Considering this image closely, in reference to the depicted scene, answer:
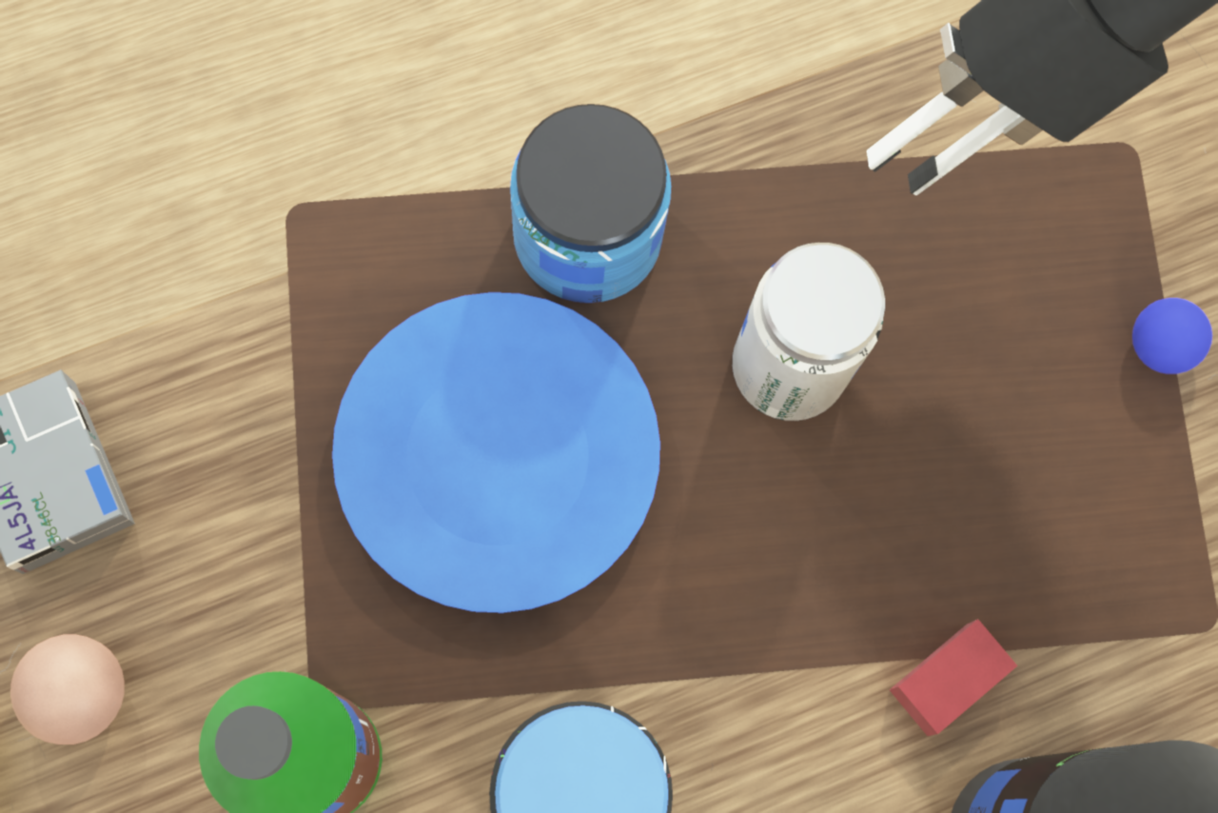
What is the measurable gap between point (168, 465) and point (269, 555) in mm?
76

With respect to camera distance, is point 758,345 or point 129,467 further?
point 129,467

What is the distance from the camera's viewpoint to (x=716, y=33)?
192.6 centimetres

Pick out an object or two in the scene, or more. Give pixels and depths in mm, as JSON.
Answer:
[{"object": "plate", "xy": [496, 452], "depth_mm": 951}]

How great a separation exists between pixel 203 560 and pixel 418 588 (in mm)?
123

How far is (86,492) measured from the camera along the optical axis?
913 mm

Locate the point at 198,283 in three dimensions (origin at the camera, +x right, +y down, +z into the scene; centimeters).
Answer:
(-44.2, -13.3, 183.7)

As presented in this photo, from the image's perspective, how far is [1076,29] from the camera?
77.9cm

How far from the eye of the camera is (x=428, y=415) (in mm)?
955

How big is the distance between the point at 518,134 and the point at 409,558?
40.87 inches

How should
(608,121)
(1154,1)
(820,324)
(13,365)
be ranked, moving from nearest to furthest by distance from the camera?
(1154,1)
(820,324)
(608,121)
(13,365)

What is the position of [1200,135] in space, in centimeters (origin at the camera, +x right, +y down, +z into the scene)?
(35.2, -16.1, 101.5)

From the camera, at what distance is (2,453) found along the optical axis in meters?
0.916

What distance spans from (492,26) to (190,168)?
371mm

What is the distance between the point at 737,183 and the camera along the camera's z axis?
998mm

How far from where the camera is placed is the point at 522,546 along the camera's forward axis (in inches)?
36.93

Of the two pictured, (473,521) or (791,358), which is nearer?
(791,358)

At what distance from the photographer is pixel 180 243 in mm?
1847
